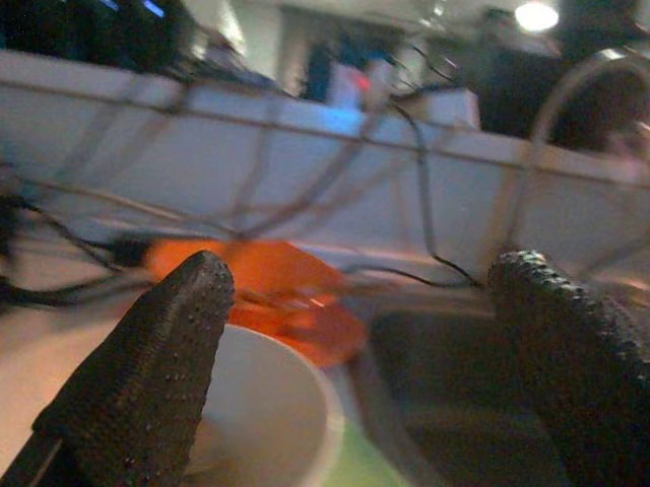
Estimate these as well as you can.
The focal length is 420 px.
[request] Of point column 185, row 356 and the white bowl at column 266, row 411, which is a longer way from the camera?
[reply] the white bowl at column 266, row 411
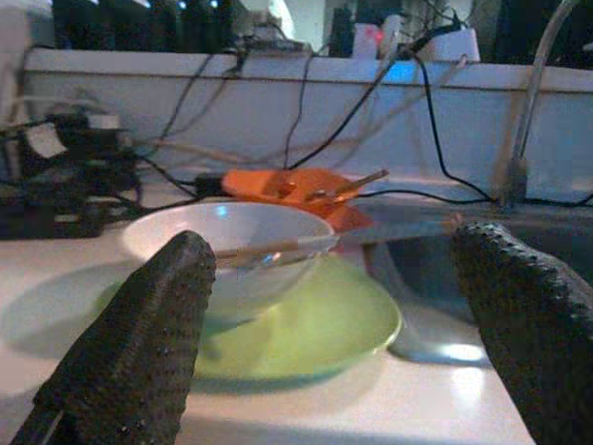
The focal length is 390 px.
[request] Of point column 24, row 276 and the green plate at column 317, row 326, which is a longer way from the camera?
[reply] point column 24, row 276
